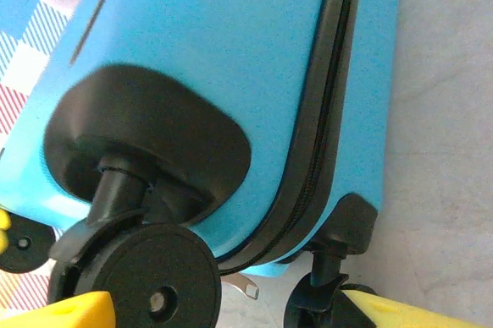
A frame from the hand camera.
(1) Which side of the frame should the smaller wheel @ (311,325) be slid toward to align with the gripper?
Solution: Left.
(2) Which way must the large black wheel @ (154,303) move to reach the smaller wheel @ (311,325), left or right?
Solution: Right.
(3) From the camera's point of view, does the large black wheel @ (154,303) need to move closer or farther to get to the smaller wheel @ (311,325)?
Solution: Farther.
